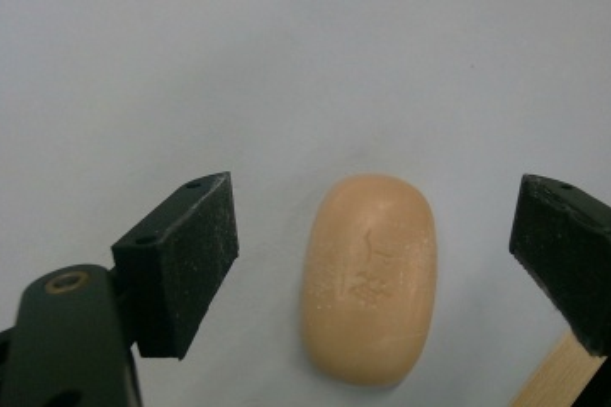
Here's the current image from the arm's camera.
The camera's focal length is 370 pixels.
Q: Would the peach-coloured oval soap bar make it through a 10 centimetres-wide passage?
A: Yes.
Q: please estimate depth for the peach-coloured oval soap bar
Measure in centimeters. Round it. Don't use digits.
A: Fifteen centimetres.
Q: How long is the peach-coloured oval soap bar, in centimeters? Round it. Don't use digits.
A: Nine centimetres.
